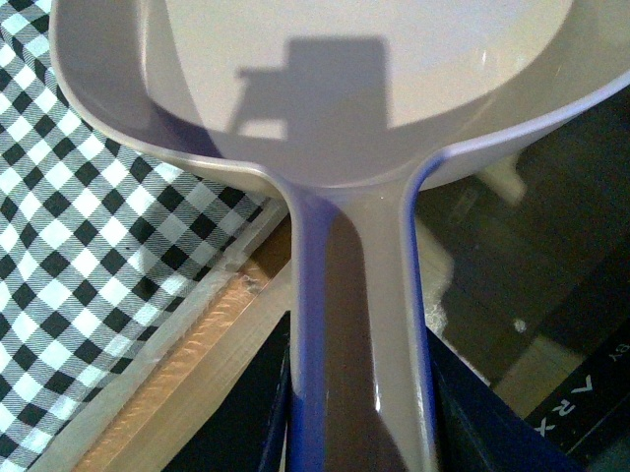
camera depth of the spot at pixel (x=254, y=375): 7.8 cm
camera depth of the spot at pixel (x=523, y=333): 56.2 cm
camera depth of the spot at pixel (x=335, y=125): 17.2 cm
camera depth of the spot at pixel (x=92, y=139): 20.2 cm
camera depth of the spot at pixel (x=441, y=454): 7.8 cm
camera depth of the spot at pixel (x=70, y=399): 20.0 cm
